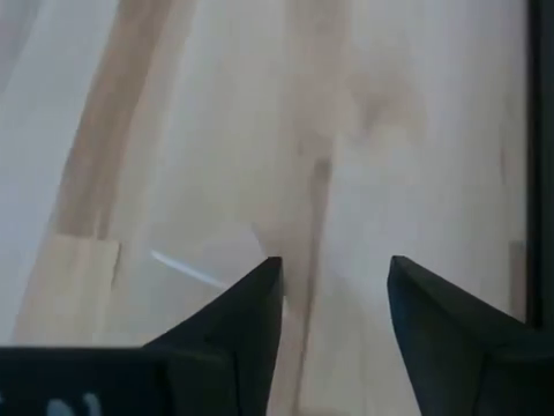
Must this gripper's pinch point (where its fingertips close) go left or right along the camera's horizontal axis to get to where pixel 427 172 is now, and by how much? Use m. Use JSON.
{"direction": "right", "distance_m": 0.058}

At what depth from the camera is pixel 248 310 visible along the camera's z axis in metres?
0.071

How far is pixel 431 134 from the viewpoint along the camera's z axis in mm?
187

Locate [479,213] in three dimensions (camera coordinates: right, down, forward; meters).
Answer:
(0.098, 0.003, 0.175)

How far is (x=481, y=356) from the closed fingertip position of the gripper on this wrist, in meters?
0.054

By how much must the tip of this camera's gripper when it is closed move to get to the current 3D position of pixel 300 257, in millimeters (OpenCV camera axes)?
(-6, 4, 67)

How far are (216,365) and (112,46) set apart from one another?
0.701 ft

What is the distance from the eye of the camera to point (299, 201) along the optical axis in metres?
0.182

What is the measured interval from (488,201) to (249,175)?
118 millimetres

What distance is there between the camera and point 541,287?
0.522ft

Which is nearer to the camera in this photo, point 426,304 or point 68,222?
point 426,304

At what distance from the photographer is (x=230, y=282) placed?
174mm

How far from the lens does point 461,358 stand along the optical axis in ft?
0.208

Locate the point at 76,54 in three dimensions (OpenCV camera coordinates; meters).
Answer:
(-0.111, -0.085, 0.213)

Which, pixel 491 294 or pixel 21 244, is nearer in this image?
pixel 491 294

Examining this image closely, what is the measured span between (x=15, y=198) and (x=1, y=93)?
6.2 centimetres

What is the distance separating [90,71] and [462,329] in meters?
0.220

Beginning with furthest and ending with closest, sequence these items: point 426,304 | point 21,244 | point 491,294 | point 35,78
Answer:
point 35,78 > point 21,244 > point 491,294 > point 426,304

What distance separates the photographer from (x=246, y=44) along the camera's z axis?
208mm

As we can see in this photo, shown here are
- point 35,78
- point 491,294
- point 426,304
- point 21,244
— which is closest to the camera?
point 426,304

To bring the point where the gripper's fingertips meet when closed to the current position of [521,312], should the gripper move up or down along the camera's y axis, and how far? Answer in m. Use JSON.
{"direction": "down", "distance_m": 0.028}

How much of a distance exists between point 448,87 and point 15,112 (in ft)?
0.757

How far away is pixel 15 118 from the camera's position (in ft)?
0.669

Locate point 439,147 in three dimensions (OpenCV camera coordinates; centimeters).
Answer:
(8.3, -3.1, 18.5)

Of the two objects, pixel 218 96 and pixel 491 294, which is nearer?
pixel 491 294

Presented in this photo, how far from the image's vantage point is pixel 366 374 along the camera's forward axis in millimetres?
159

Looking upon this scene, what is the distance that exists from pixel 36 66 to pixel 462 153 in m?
0.233
